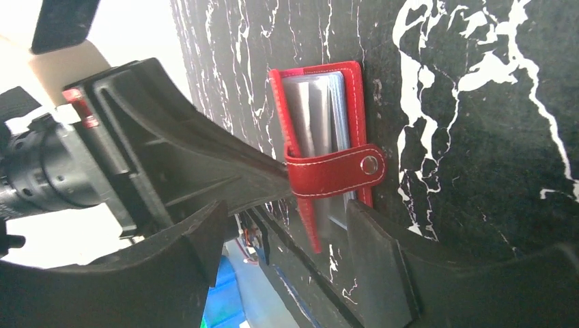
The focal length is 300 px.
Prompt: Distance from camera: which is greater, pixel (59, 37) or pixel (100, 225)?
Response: Pixel (100, 225).

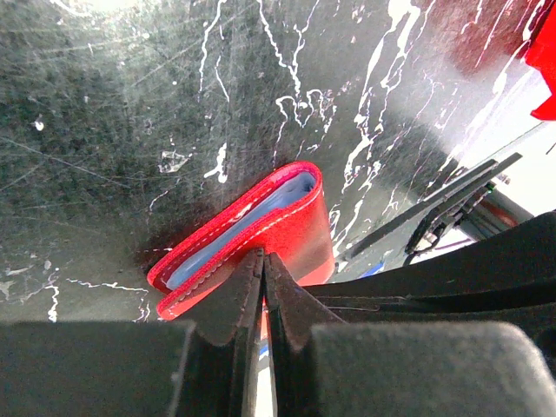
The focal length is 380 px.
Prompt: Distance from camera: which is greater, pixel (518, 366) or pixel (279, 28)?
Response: Pixel (279, 28).

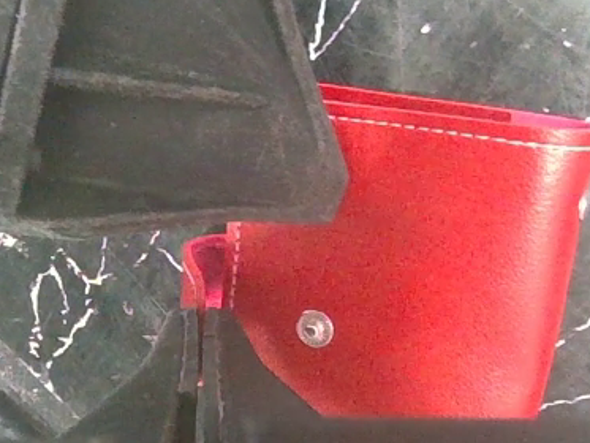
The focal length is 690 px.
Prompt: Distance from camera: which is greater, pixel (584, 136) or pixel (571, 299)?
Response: Pixel (571, 299).

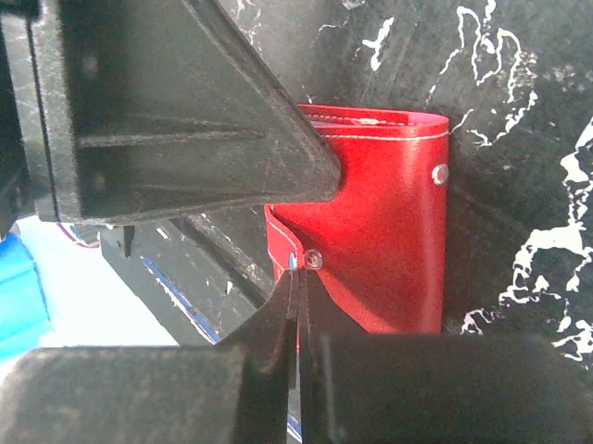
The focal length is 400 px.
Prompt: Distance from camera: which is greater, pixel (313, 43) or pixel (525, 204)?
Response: Pixel (313, 43).

